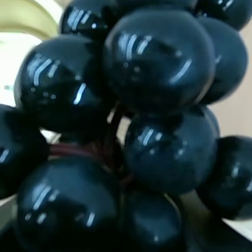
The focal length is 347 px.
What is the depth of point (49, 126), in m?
0.081
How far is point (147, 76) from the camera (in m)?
0.072
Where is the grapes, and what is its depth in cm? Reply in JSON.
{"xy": [142, 98], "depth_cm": 7.5}
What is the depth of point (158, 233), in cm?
8.2
